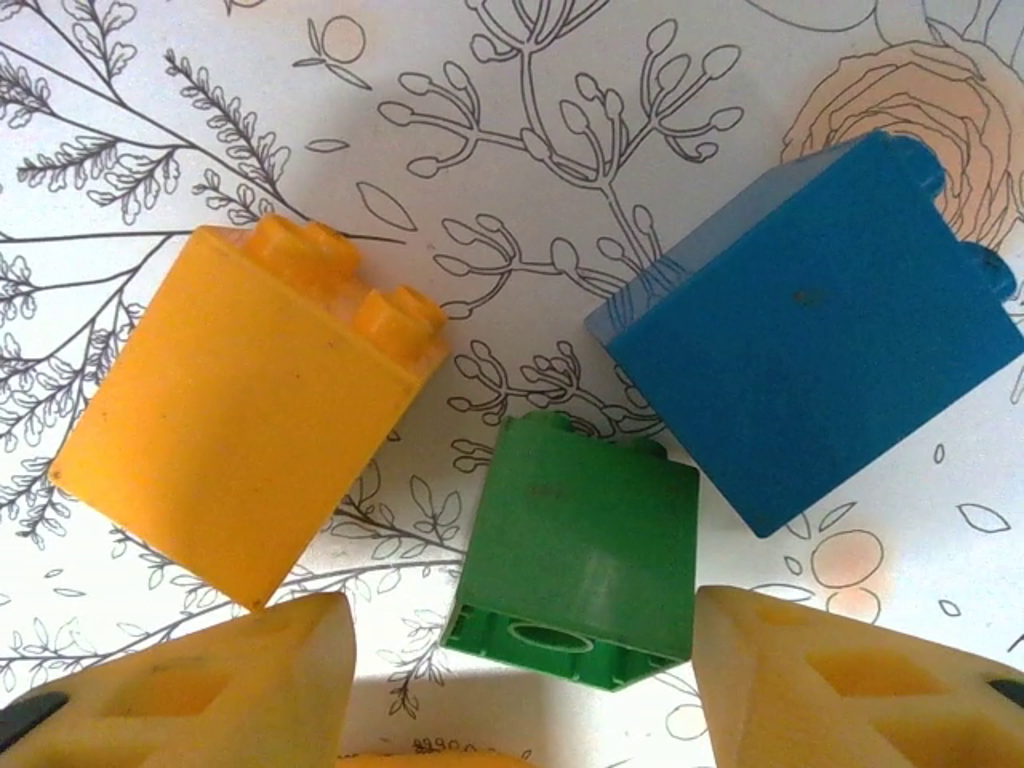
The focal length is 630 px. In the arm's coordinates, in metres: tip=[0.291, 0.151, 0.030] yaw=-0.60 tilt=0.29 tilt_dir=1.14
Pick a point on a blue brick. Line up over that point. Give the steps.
Blue brick: pixel (815, 328)
Going straight down, the gripper lands at: (524, 617)
Offset right in the picture ≈ 0.035 m
Offset up in the picture ≈ 0.045 m
Picture right, in the arm's axes = (cos(yaw), sin(yaw)) = (cos(-0.60), sin(-0.60)) = (0.825, -0.565)
Picture up, in the arm's axes = (-sin(yaw), cos(yaw)) = (0.565, 0.825)
Move = offset right · picture right + offset up · picture up = 0.035 · (0.825, -0.565) + 0.045 · (0.565, 0.825) = (0.054, 0.017) m
Goal = tip + move = (0.291, 0.151) + (0.054, 0.017) = (0.345, 0.168) m
Length of the move = √(0.054² + 0.017²) = 0.057 m
Lined up before the move (within 0.02 m)? 0.057 ≥ 0.02, so no
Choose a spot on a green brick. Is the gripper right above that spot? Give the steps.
Green brick: pixel (576, 544)
Going straight down, the gripper lands at: (524, 617)
Offset right in the picture ≈ 0.008 m
Offset up in the picture ≈ 0.015 m
Picture right, in the arm's axes = (cos(yaw), sin(yaw)) = (cos(-0.60), sin(-0.60)) = (0.825, -0.565)
Picture up, in the arm's axes = (-sin(yaw), cos(yaw)) = (0.565, 0.825)
Move = offset right · picture right + offset up · picture up = 0.008 · (0.825, -0.565) + 0.015 · (0.565, 0.825) = (0.015, 0.008) m
Goal = tip + move = (0.291, 0.151) + (0.015, 0.008) = (0.306, 0.159) m
Length of the move = √(0.015² + 0.008²) = 0.017 m
Lined up (within 0.02 m)? 0.017 < 0.02, so yes
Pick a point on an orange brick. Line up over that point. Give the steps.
Orange brick: pixel (240, 424)
Going straight down, the gripper lands at: (524, 617)
Offset right in the picture ≈ -0.033 m
Offset up in the picture ≈ 0.033 m
Picture right, in the arm's axes = (cos(yaw), sin(yaw)) = (cos(-0.60), sin(-0.60)) = (0.825, -0.565)
Picture up, in the arm's axes = (-sin(yaw), cos(yaw)) = (0.565, 0.825)
Move = offset right · picture right + offset up · picture up = -0.033 · (0.825, -0.565) + 0.033 · (0.565, 0.825) = (-0.009, 0.046) m
Goal = tip + move = (0.291, 0.151) + (-0.009, 0.046) = (0.282, 0.197) m
Length of the move = √((-0.009)² + 0.046²) = 0.047 m
Lined up before the move (within 0.02 m)? 0.047 ≥ 0.02, so no
